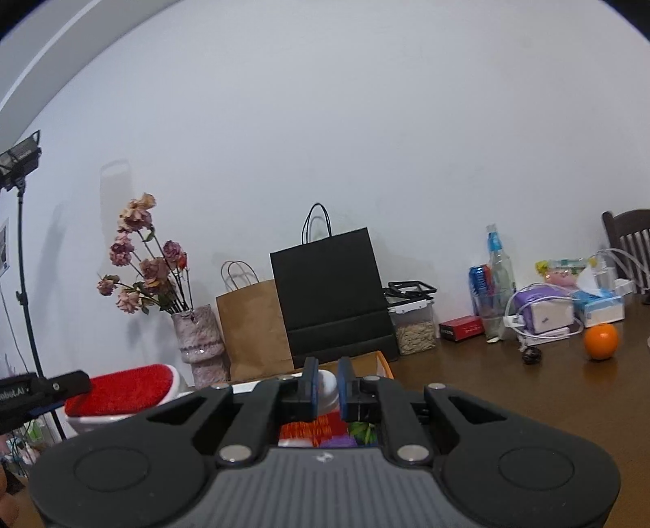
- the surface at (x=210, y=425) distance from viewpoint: 7.2 centimetres
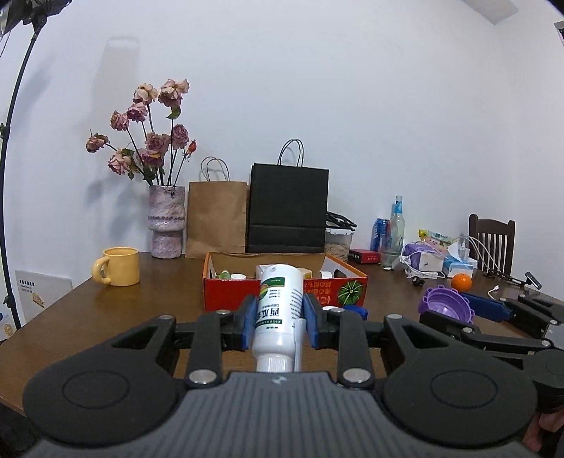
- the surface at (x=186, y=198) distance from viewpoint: 88.3 centimetres
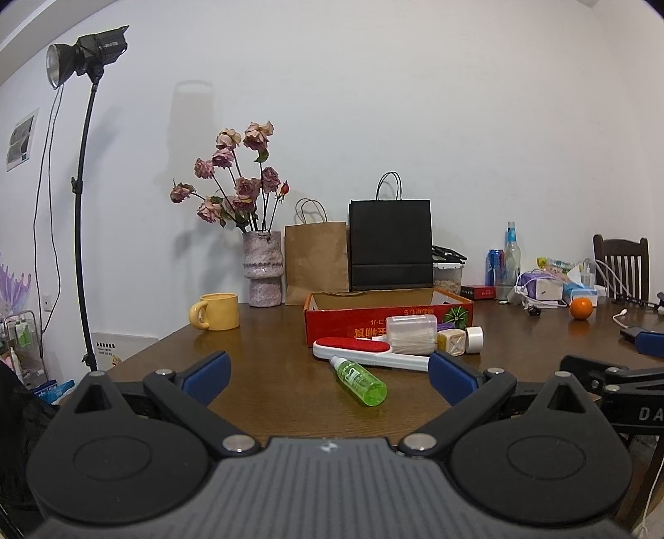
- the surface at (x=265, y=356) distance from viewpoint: 51.6 centimetres
